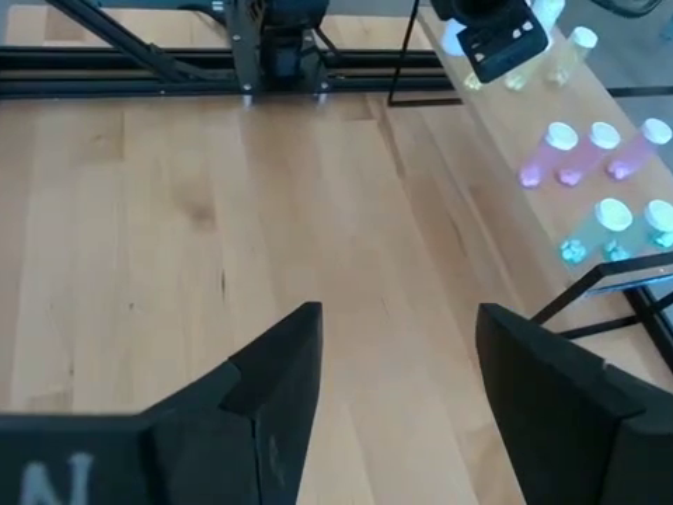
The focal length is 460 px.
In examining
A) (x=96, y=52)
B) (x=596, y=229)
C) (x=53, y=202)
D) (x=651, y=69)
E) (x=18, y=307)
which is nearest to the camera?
(x=596, y=229)

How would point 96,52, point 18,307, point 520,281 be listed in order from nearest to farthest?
point 18,307 < point 520,281 < point 96,52

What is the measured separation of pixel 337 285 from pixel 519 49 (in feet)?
0.945

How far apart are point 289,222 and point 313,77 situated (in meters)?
0.239

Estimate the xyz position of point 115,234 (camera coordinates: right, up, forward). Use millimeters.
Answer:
(-234, 19, 491)

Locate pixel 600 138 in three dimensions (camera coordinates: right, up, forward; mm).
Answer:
(232, 100, 386)

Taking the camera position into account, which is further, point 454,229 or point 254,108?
point 254,108

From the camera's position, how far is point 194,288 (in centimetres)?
47.4

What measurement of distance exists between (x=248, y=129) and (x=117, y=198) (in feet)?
0.611

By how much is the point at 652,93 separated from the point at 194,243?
9.313 ft

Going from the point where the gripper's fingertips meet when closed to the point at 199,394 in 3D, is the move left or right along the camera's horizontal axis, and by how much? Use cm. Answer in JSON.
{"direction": "left", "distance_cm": 3.4}

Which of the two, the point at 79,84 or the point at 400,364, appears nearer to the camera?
the point at 400,364

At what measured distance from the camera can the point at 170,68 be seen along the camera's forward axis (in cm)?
58.3

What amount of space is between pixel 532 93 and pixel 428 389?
1.146 ft

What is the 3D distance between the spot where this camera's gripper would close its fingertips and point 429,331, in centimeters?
39.8

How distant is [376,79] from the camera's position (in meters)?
0.678

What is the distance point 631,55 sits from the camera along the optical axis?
2586 millimetres

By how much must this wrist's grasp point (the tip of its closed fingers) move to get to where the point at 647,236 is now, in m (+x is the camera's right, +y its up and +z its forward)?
(0.239, 0.031, 0.249)

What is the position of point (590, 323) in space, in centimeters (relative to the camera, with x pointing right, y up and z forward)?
(30.7, -8.5, 53.2)

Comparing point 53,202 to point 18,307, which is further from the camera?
point 53,202

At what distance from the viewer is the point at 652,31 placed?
279.9 cm

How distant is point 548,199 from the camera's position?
420 millimetres

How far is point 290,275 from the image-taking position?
500 mm

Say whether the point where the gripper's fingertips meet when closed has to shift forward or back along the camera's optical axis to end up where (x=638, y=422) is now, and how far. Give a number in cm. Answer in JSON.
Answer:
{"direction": "back", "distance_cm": 5.3}

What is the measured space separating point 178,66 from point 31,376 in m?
0.401

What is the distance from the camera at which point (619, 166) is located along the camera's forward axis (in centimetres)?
44.4

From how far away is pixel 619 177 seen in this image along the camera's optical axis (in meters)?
0.448
